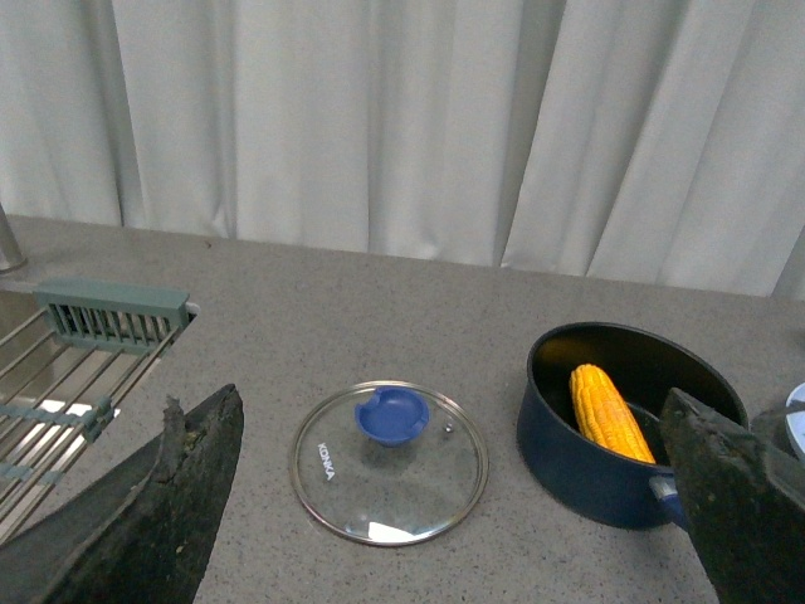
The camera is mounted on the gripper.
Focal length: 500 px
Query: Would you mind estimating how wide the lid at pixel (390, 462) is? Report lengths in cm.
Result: 16.9 cm
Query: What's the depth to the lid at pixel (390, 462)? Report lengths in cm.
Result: 43.1 cm
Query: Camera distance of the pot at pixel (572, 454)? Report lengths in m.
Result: 0.375 m
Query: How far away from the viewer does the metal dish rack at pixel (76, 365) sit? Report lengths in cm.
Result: 60.2 cm
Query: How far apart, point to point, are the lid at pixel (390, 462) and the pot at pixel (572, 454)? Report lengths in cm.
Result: 15.1 cm
